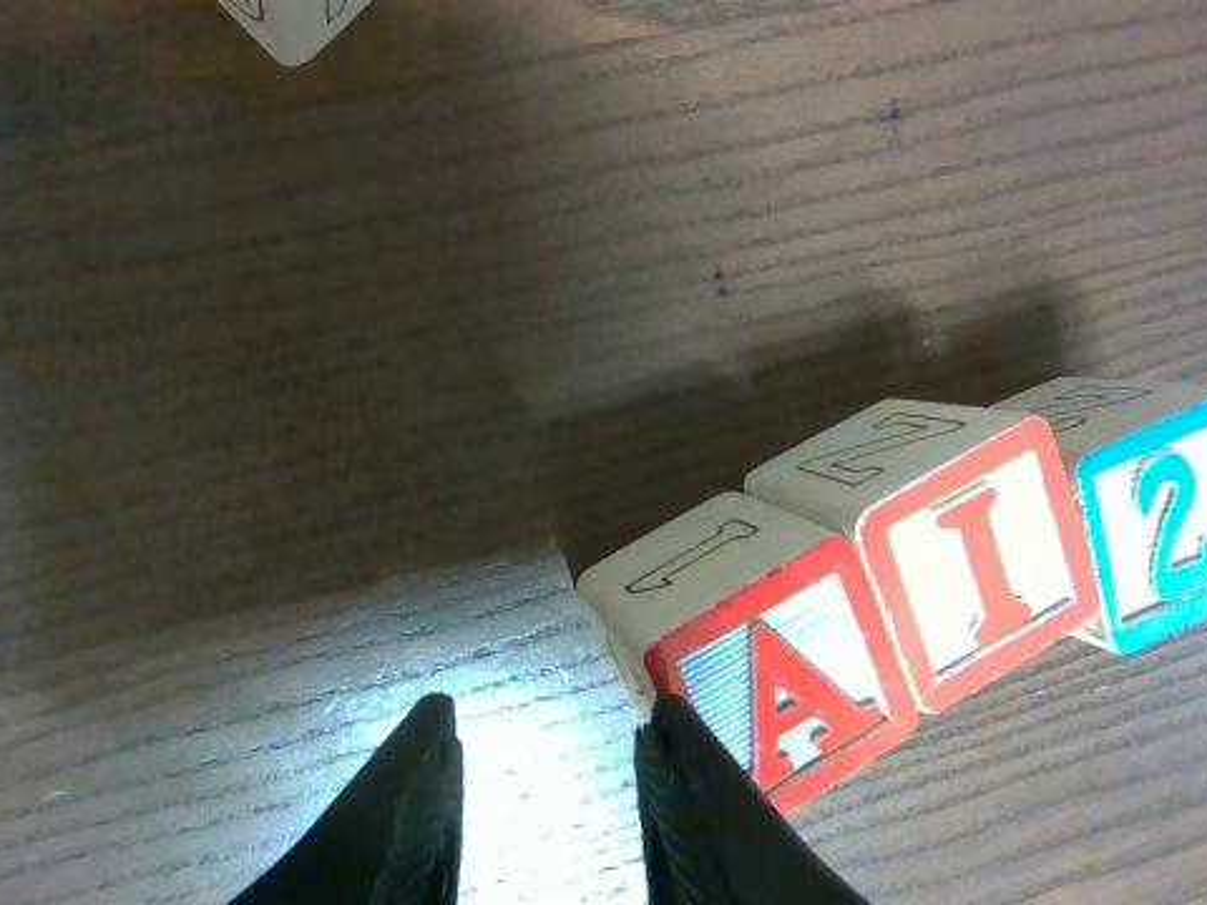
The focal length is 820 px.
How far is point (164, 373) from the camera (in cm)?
10.5
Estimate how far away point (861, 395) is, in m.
0.13
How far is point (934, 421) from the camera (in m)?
0.11
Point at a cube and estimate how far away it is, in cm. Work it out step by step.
Location: (1155, 438)
Edge pixels: (1117, 379), (1199, 620)
Size in the image = √((1199 - 1117)² + (620 - 379)²) = 255 px
Physical size ≈ 3.6 cm
Distance = focal length × physical size / size in the image = 820 × 3.6 / 255 = 11.6 cm
